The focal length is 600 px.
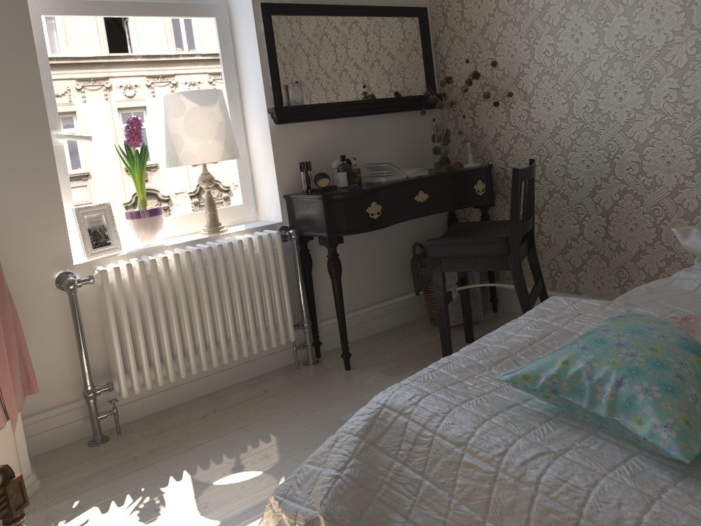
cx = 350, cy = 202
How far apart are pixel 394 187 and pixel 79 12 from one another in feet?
5.23

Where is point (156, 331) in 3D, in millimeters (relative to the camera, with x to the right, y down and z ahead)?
(-807, 539, 2510)

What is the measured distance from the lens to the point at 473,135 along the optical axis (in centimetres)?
335

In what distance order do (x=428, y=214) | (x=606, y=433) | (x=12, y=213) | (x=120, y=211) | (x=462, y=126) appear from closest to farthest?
(x=606, y=433), (x=12, y=213), (x=120, y=211), (x=428, y=214), (x=462, y=126)

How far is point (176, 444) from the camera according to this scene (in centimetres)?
226

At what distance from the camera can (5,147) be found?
7.41 feet

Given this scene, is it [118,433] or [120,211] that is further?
[120,211]

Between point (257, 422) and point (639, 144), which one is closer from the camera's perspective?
point (257, 422)

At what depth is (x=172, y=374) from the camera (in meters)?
2.46

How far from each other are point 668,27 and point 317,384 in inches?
81.7

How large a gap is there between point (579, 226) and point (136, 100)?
7.10 ft

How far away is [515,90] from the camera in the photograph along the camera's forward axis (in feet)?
10.1

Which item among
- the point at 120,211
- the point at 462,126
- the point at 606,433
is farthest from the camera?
the point at 462,126

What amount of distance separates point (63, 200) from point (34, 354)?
2.14ft

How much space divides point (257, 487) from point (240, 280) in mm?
971

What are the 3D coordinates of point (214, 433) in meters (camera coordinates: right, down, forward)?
(-0.52, 0.89, 2.31)

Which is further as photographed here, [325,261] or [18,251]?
[325,261]

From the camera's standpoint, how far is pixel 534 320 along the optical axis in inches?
59.8

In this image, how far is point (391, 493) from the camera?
117cm

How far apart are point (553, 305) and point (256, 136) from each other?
72.1 inches

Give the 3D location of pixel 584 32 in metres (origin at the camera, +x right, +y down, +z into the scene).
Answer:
(1.05, -0.76, 2.70)

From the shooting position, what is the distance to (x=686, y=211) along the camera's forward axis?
8.10 ft

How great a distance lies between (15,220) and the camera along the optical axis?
7.48ft
